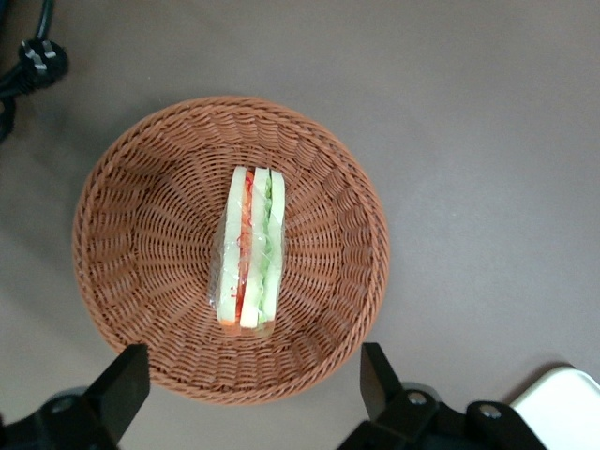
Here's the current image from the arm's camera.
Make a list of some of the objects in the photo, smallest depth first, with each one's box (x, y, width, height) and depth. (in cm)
wrapped sandwich: [211, 167, 74, 170], 29.0 cm
brown wicker basket: [73, 97, 316, 307], 36.8 cm
white plastic object: [511, 368, 89, 82], 41.5 cm

